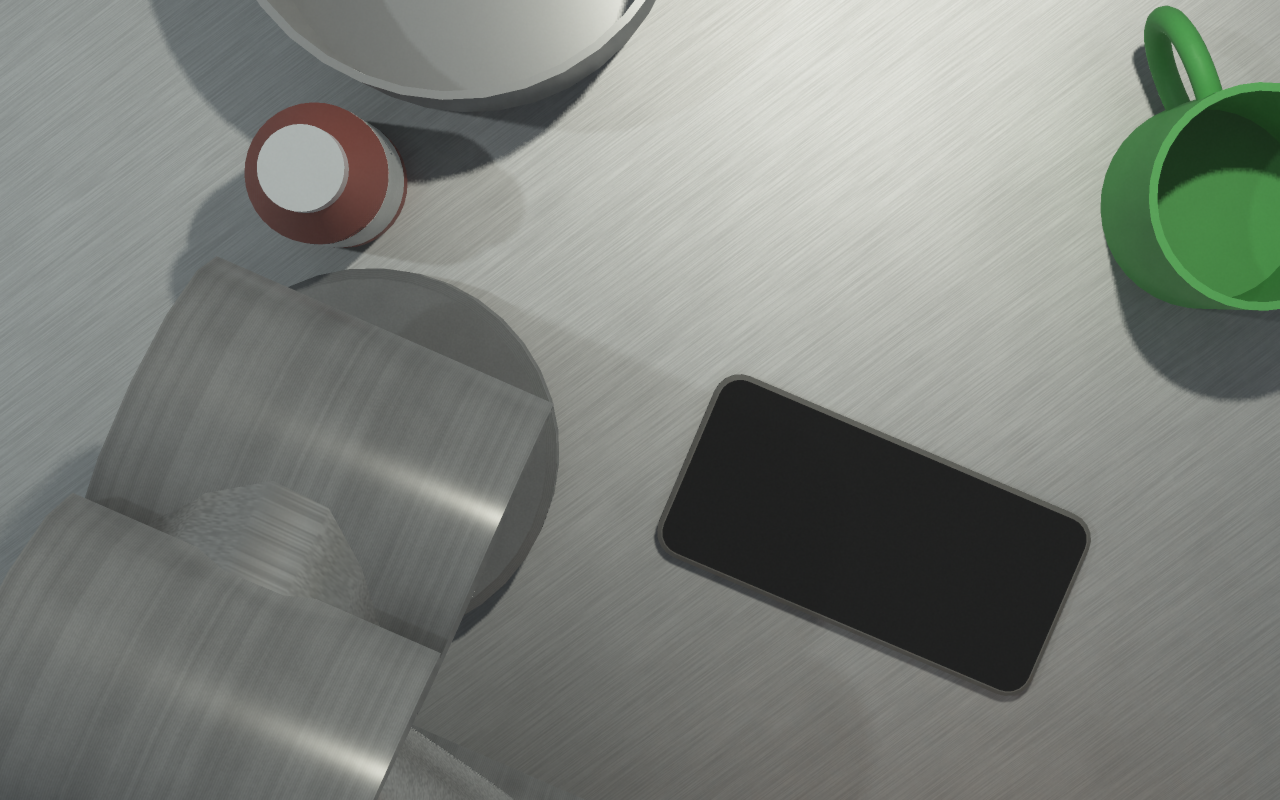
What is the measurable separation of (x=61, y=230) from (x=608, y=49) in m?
0.231

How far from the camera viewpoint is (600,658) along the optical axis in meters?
0.973

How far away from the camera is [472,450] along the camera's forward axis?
744mm

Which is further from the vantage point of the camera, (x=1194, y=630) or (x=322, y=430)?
(x=1194, y=630)

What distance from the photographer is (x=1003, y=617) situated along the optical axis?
964 mm

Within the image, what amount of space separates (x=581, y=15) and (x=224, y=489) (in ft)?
0.993

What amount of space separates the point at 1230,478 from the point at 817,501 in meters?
0.163

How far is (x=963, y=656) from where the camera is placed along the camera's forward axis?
3.165 ft

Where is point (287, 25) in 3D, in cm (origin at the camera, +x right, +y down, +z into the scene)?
(-12.4, -13.2, 86.8)

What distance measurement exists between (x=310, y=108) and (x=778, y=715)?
0.990 ft

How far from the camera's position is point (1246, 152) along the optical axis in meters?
0.960

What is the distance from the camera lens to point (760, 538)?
3.159ft

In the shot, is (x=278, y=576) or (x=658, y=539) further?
(x=658, y=539)

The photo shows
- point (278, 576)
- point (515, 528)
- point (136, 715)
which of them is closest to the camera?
point (136, 715)

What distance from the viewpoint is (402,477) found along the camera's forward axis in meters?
0.737

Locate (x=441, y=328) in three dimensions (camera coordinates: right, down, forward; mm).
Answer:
(-75, -27, 933)

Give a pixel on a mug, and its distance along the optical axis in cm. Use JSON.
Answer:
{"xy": [1198, 183], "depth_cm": 96.1}

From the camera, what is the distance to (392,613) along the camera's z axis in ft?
2.425
